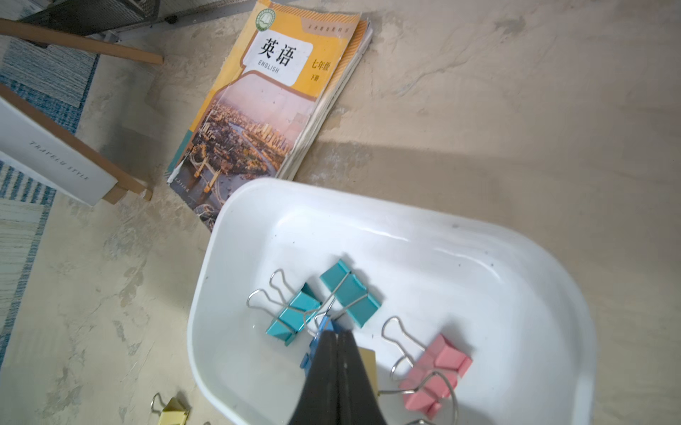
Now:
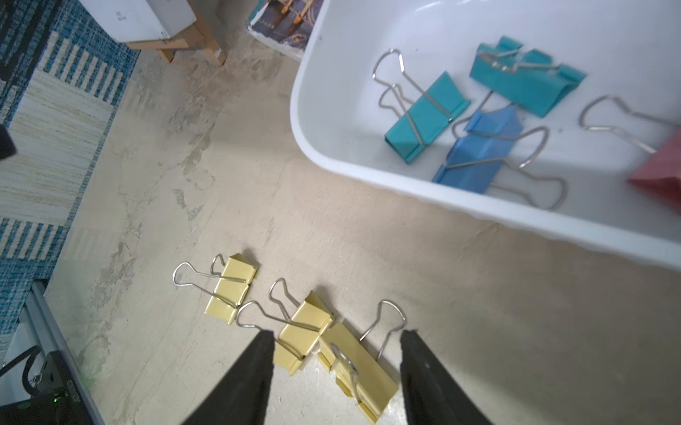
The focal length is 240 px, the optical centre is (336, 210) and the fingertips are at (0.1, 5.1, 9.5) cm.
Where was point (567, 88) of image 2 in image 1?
[375, 307]
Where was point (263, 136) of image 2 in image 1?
[188, 286]
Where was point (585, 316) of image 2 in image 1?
out of view
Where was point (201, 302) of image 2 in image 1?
out of view
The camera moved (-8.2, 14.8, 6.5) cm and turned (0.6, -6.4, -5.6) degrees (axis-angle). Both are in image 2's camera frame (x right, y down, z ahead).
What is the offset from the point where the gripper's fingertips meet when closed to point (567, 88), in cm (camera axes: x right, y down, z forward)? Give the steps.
Match in image 1: (375, 307)
Lens distortion: small
With the camera's turn undone = (375, 307) rotated by (-0.6, 6.4, 5.6) degrees = (393, 317)
Disparity in y = 317 - 88 = 229 px
Pixels from centre = 317 - 210 = 107 px
Depth = (focal length × move down - pixels from centre × move ahead) / disparity = (240 × 14.8 - 107 × 6.5) / 229 = (3552 - 695.5) / 229 = 2856.5 / 229 = 12.5 cm
Right of the camera ≈ 12.1 cm
Down from the camera ≈ -5.9 cm
From the fingertips = (right, down, depth) - fingertips = (12.1, -5.9, 12.5) - (0.1, 5.1, 9.5) = (12.0, -11.0, 3.0) cm
Between the fingers? no
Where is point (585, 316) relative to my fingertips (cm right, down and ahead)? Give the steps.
Match in image 1: out of view, so can't triangulate
Estimated depth ≈ 11.5 cm
Right of the camera ≈ 12.0 cm
Down from the camera ≈ 4.8 cm
From the fingertips = (right, down, depth) - fingertips = (12.0, 4.8, 11.5) - (0.1, 5.1, 9.5) = (11.9, -0.3, 2.0) cm
Between the fingers? no
